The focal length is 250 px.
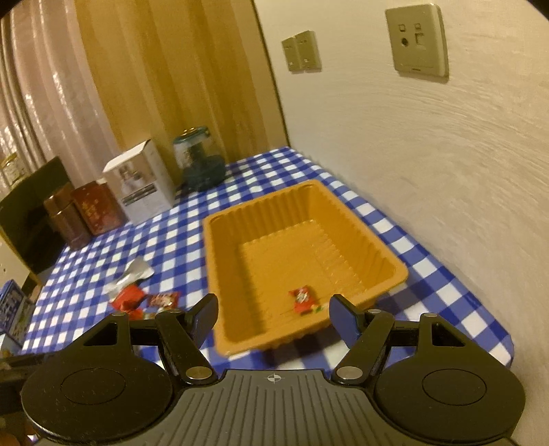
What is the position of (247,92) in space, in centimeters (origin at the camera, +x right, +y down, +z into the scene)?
(-7.8, -42.9, 67.0)

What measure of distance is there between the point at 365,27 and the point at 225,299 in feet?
1.35

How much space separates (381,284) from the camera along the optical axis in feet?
0.80

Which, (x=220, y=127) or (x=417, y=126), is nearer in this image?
(x=417, y=126)

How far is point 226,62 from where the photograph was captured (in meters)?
0.60

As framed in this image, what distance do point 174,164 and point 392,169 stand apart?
61.6cm

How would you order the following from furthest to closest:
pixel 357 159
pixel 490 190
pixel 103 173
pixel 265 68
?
pixel 265 68 > pixel 103 173 > pixel 357 159 > pixel 490 190

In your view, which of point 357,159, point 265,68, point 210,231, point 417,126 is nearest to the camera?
point 417,126

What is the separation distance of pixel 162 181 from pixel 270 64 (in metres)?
0.47

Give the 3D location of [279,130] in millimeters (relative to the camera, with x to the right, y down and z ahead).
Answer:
(18, -342, 767)

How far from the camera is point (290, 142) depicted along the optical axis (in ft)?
2.59

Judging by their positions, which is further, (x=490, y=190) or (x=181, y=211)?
(x=181, y=211)

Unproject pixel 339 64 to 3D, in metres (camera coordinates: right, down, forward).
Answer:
(0.112, -0.297, 0.356)

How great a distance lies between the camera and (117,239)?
0.61 metres

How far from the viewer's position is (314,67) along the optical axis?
16.76 inches

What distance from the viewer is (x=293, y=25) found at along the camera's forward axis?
412 millimetres

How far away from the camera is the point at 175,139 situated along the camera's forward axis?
24.51 inches

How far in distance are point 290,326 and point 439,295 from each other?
0.20 metres

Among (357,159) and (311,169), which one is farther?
(311,169)

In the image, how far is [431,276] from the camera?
299 millimetres

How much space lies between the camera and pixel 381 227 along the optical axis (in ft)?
1.31

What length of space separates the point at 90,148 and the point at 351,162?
1.57 m

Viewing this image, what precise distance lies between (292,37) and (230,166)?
43.6 cm
